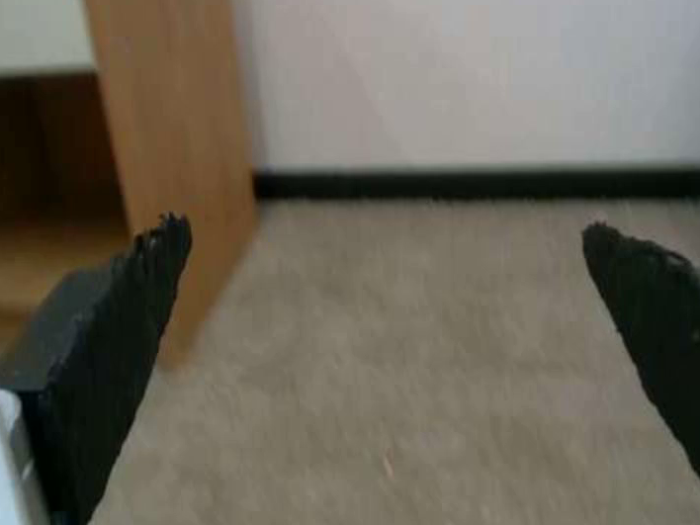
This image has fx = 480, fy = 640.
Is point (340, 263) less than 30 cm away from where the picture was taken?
nope
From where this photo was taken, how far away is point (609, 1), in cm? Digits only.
71.3
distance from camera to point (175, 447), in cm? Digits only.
53.7
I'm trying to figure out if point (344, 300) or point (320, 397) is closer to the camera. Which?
point (320, 397)
